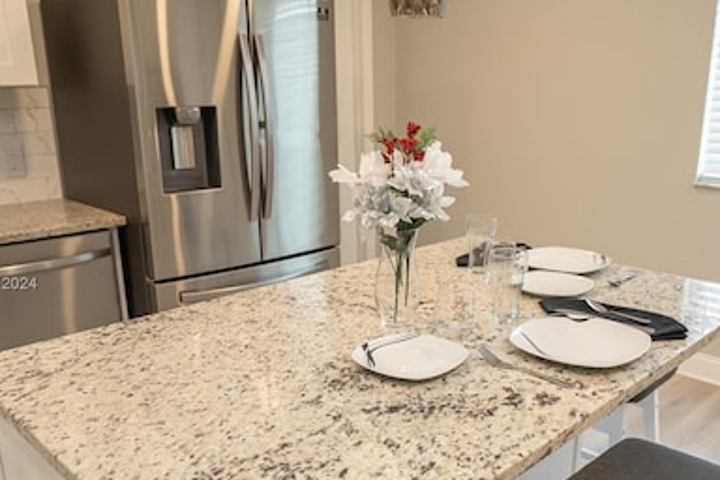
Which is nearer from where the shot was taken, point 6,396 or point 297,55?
point 6,396

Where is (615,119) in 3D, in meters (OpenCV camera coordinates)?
(1.31, -0.61, 3.31)

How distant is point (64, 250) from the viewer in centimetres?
256

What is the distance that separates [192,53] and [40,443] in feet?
6.13

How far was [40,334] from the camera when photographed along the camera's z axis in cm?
255

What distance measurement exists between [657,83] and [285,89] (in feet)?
5.80

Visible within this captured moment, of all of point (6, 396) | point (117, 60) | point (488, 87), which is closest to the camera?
point (6, 396)

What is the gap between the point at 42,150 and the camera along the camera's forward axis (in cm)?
301

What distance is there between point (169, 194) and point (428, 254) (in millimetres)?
1112

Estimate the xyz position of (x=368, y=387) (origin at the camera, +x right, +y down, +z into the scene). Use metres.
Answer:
(0.02, 0.27, 1.20)

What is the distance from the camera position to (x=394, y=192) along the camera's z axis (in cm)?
131

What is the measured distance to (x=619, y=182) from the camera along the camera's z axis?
11.0ft

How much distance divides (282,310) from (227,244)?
4.05 ft

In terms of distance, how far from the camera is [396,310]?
59.2 inches

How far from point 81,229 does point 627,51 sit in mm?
2617

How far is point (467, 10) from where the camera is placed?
12.9ft

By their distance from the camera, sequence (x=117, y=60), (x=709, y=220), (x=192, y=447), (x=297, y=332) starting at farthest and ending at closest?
1. (x=709, y=220)
2. (x=117, y=60)
3. (x=297, y=332)
4. (x=192, y=447)

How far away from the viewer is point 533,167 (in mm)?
3722

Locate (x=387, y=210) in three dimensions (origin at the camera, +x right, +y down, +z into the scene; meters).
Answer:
(0.06, -0.06, 1.33)

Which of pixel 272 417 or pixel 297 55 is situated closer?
pixel 272 417

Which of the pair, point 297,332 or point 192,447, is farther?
point 297,332

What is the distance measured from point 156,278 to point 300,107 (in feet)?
3.22

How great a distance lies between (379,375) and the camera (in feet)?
4.10
